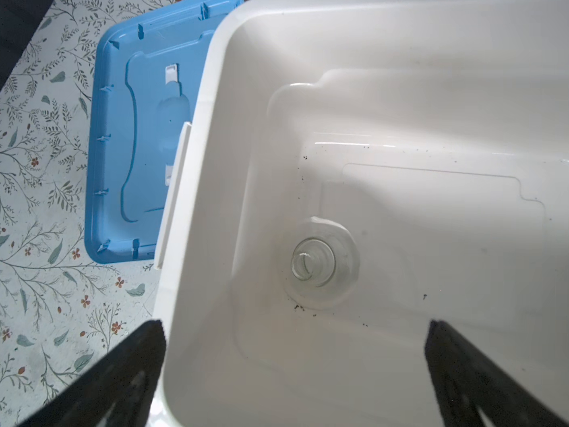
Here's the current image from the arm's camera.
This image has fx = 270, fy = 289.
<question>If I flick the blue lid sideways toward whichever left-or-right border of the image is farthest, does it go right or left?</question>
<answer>right</answer>
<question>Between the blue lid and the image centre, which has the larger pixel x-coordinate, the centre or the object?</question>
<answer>the centre</answer>
